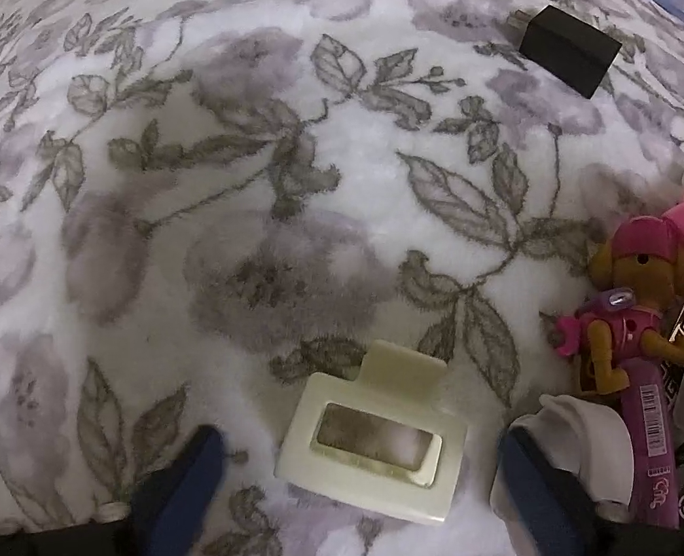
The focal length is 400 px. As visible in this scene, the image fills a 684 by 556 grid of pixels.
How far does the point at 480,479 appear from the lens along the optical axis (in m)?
0.12

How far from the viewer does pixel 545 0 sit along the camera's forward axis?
8.65 inches

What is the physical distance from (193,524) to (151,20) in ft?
0.92

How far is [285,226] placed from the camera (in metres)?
0.16

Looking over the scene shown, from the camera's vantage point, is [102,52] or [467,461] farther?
[102,52]

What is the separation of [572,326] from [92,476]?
0.643ft

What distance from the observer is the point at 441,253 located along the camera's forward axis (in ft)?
0.50

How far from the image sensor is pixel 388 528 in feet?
0.39

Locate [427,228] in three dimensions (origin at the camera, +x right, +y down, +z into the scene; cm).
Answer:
(3.3, -2.0, 15.6)

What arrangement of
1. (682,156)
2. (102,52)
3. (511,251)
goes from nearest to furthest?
(511,251) → (682,156) → (102,52)

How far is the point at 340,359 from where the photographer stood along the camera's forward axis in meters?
0.14

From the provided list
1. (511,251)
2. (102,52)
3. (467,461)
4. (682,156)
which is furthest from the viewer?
(102,52)

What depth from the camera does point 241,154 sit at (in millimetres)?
167

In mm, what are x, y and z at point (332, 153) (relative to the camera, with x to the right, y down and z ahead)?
(-4, -53, 167)

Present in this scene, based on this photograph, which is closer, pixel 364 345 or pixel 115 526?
pixel 115 526

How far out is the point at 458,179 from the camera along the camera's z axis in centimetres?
16.4

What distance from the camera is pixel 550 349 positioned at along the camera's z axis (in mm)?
140

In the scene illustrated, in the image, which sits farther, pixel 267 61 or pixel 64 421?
pixel 267 61

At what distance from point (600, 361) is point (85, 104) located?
279mm

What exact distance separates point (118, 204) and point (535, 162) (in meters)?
0.19

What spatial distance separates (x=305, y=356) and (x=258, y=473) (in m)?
0.04

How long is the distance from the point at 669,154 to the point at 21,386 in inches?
14.39

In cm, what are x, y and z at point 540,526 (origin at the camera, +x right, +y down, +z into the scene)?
(4.6, 5.7, 7.3)
